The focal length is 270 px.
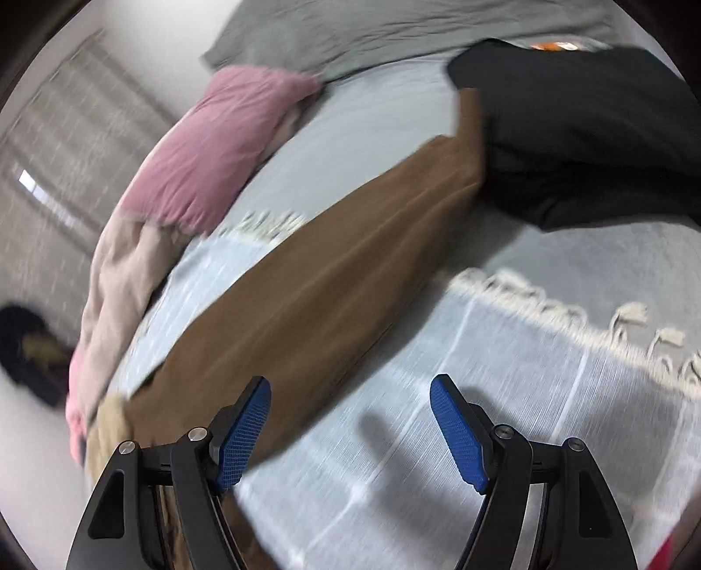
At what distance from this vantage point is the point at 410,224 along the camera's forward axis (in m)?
0.157

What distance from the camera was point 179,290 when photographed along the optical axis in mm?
482

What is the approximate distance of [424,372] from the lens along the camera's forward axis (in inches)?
5.79

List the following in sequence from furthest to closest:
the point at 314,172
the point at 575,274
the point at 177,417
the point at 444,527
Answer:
the point at 314,172 → the point at 177,417 → the point at 575,274 → the point at 444,527

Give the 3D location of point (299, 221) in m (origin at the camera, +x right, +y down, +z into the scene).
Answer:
(-0.064, -0.108, 0.320)

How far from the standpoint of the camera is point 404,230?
0.516 feet

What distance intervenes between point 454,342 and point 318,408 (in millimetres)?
98

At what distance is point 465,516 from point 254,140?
778mm

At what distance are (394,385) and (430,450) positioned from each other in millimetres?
45

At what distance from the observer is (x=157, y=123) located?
1370 mm

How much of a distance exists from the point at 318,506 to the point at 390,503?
49mm

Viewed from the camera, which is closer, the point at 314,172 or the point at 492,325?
the point at 492,325

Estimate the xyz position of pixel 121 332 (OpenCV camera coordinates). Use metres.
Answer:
(-0.666, 0.069, 0.575)

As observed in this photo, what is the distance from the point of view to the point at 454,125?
0.896ft

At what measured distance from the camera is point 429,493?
11.0cm

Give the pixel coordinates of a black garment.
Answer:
[583, 132]

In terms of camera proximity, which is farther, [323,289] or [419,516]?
[323,289]

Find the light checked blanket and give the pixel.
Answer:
(438, 439)

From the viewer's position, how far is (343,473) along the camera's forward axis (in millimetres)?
140

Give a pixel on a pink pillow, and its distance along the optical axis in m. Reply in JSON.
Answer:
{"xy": [219, 149], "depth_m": 0.537}
